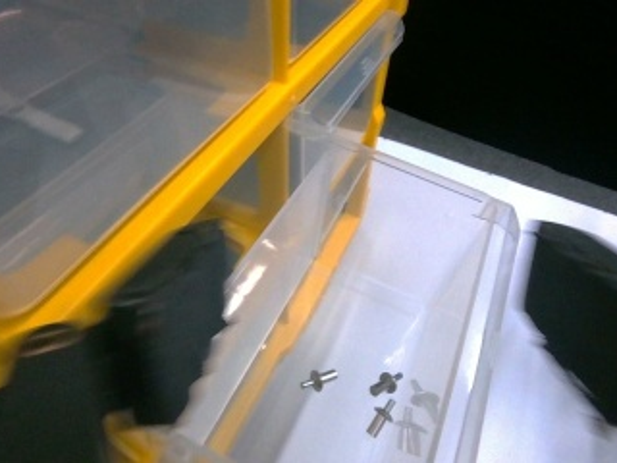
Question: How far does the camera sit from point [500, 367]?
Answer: 12.4in

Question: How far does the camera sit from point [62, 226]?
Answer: 3.9in

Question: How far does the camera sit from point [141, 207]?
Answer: 4.7in

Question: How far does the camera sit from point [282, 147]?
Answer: 7.0in

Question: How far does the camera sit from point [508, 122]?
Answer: 46.3in

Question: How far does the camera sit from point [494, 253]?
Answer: 5.5in

